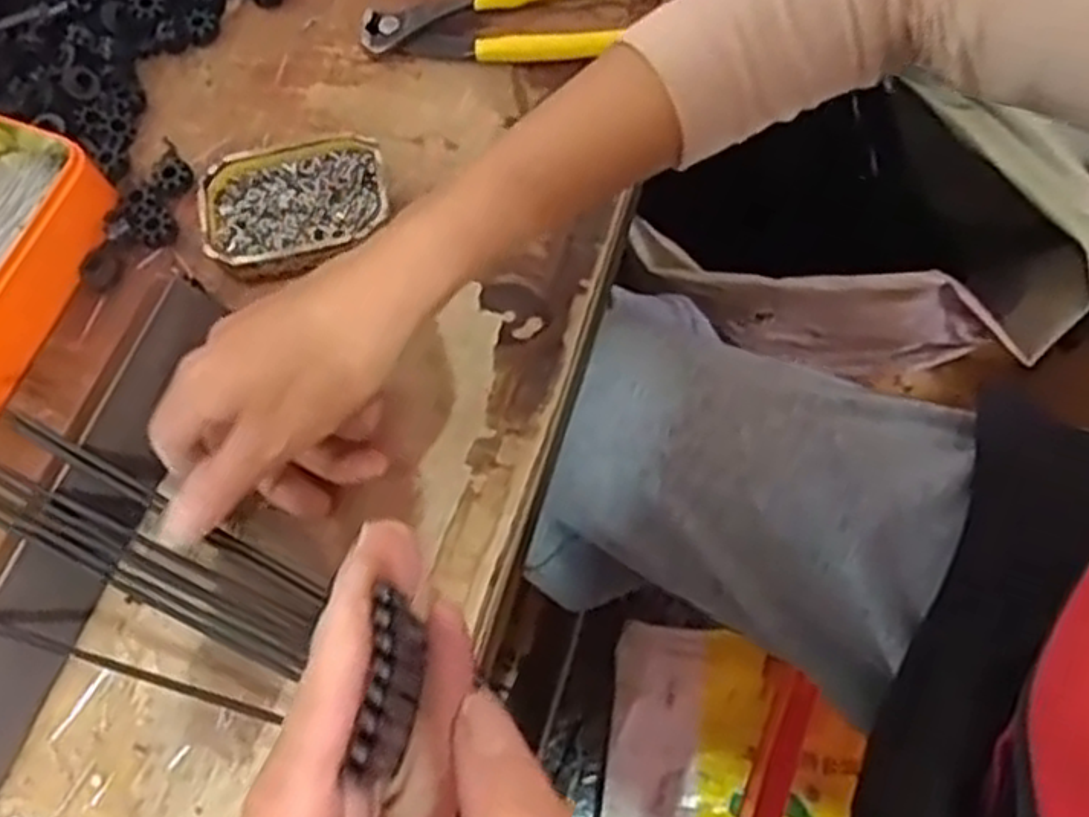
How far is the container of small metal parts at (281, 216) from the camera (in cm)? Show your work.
Edges: (199, 224), (387, 191)
Real size ≈ 9.1 cm
Apparent size = sqrt((387 - 199)^2 + (224 - 191)^2) = 191 px
Focal length ≈ 1010 px
Depth = focal length * real size / apparent size = 1010 * 9.1 / 191 = 48.1 cm
